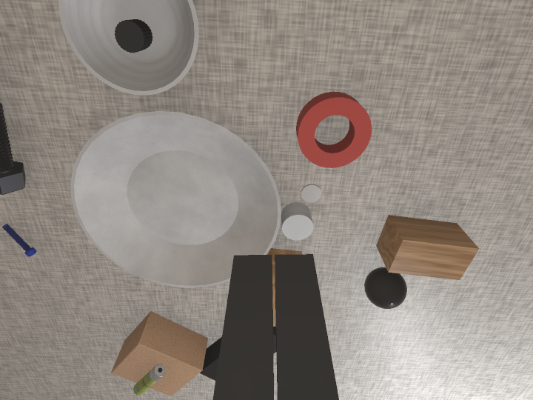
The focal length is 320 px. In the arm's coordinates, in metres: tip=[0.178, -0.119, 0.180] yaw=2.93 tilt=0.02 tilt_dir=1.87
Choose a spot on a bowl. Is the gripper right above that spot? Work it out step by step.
Bowl: pixel (141, 67)
Spot straight below the gripper: (269, 125)
Offset right in the picture ≈ -0.096 m
Offset up in the picture ≈ 0.049 m
Picture right, in the arm's axes = (cos(yaw), sin(yaw)) = (cos(2.93), sin(2.93)) = (-0.978, 0.210)
Picture up, in the arm's axes = (-sin(yaw), cos(yaw)) = (-0.210, -0.978)
Move = offset right * picture right + offset up * picture up = -0.096 * (-0.978, 0.210) + 0.049 * (-0.210, -0.978) = (0.084, -0.068) m
Target = tip + move = (0.178, -0.119) + (0.084, -0.068) = (0.262, -0.187) m
Distance to move = sqrt(0.084^2 + (-0.068)^2) = 0.108 m
Lined up (within 0.02 m)? 0.108 >= 0.02, so no
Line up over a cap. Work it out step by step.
Cap: pixel (133, 35)
Spot straight below the gripper: (269, 125)
Offset right in the picture ≈ -0.092 m
Offset up in the picture ≈ 0.071 m
Picture right, in the arm's axes = (cos(yaw), sin(yaw)) = (cos(2.93), sin(2.93)) = (-0.978, 0.210)
Picture up, in the arm's axes = (-sin(yaw), cos(yaw)) = (-0.210, -0.978)
Move = offset right * picture right + offset up * picture up = -0.092 * (-0.978, 0.210) + 0.071 * (-0.210, -0.978) = (0.075, -0.089) m
Target = tip + move = (0.178, -0.119) + (0.075, -0.089) = (0.253, -0.208) m
Distance to move = sqrt(0.075^2 + (-0.089)^2) = 0.116 m
Already lined up (within 0.02 m)? 0.116 >= 0.02, so no
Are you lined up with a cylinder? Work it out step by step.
Cylinder: pixel (297, 221)
Spot straight below the gripper: (269, 125)
Offset right in the picture ≈ 0.023 m
Offset up in the picture ≈ -0.085 m
Picture right, in the arm's axes = (cos(yaw), sin(yaw)) = (cos(2.93), sin(2.93)) = (-0.978, 0.210)
Picture up, in the arm's axes = (-sin(yaw), cos(yaw)) = (-0.210, -0.978)
Move = offset right * picture right + offset up * picture up = 0.023 * (-0.978, 0.210) + (-0.085) * (-0.210, -0.978) = (-0.005, 0.088) m
Target = tip + move = (0.178, -0.119) + (-0.005, 0.088) = (0.173, -0.031) m
Distance to move = sqrt((-0.005)^2 + 0.088^2) = 0.088 m
Lined up (within 0.02 m)? 0.088 >= 0.02, so no
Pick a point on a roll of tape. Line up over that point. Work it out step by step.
Roll of tape: pixel (339, 149)
Spot straight below the gripper: (269, 125)
Offset right in the picture ≈ 0.058 m
Offset up in the picture ≈ -0.018 m
Picture right, in the arm's axes = (cos(yaw), sin(yaw)) = (cos(2.93), sin(2.93)) = (-0.978, 0.210)
Picture up, in the arm's axes = (-sin(yaw), cos(yaw)) = (-0.210, -0.978)
Move = offset right * picture right + offset up * picture up = 0.058 * (-0.978, 0.210) + (-0.018) * (-0.210, -0.978) = (-0.053, 0.030) m
Target = tip + move = (0.178, -0.119) + (-0.053, 0.030) = (0.125, -0.089) m
Distance to move = sqrt((-0.053)^2 + 0.030^2) = 0.061 m
Already lined up (within 0.02 m)? 0.061 >= 0.02, so no
